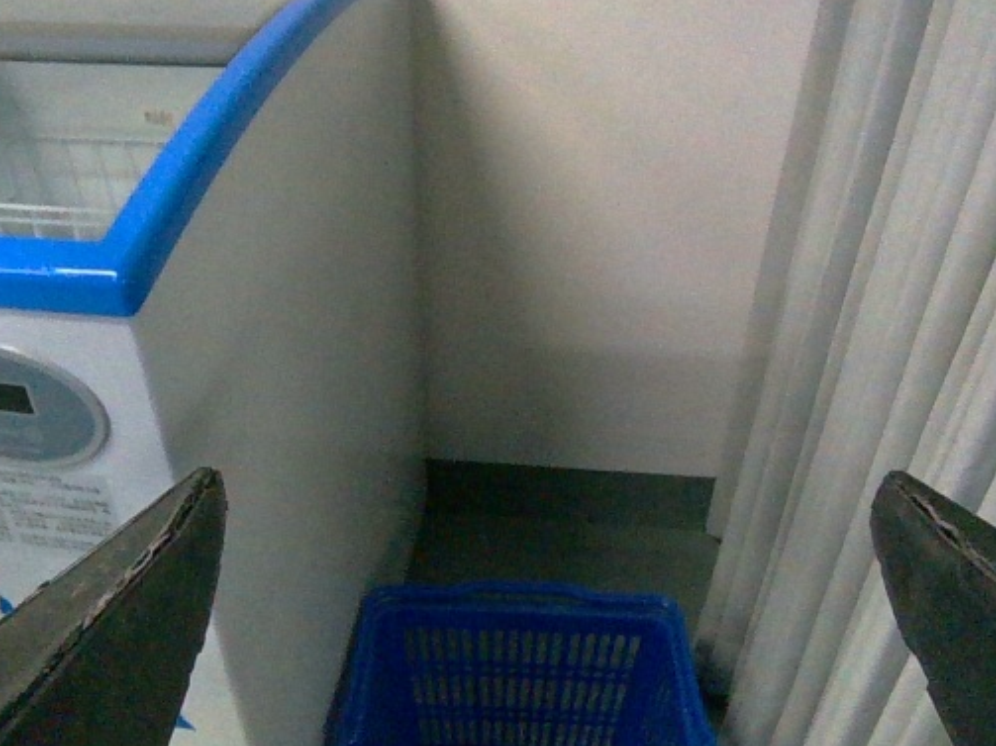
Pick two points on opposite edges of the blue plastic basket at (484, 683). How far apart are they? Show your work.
Real span ~ 30.8 cm
Edges: (349, 685), (696, 685)
Span in pixels = 696 - 349 = 347 px
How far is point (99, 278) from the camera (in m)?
0.334
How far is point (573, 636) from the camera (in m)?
0.796
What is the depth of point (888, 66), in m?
0.528
